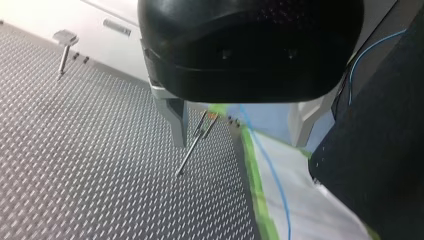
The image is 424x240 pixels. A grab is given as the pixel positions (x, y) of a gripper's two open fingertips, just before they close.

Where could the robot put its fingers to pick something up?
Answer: [[191, 120], [207, 127]]

